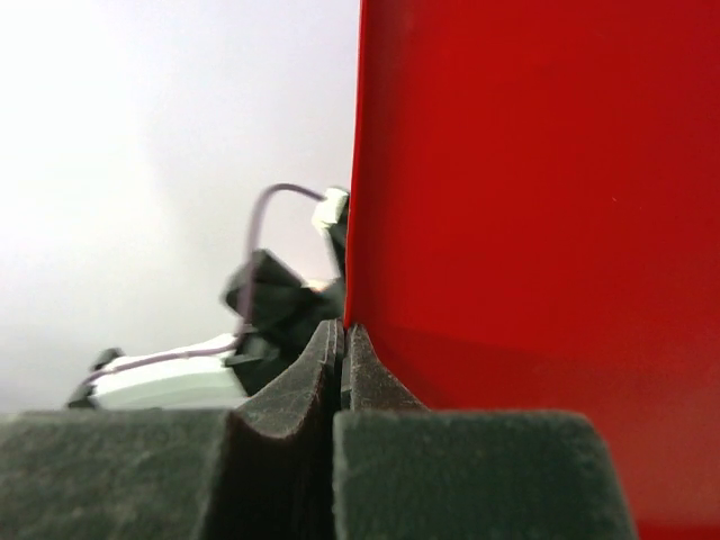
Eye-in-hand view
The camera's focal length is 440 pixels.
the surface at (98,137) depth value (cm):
78.8
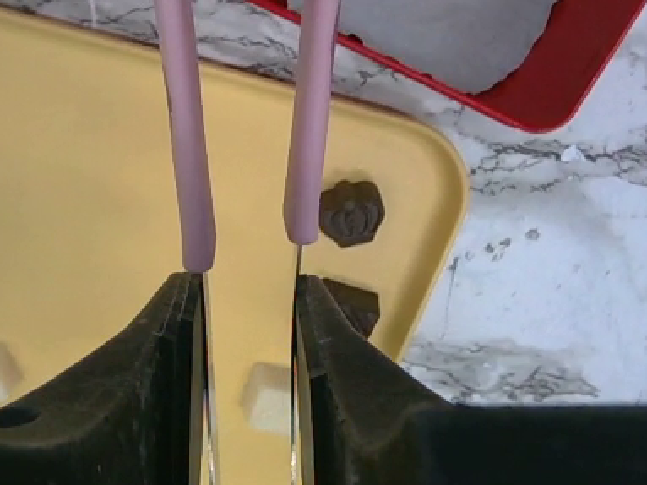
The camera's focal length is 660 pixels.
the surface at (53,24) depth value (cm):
21.1
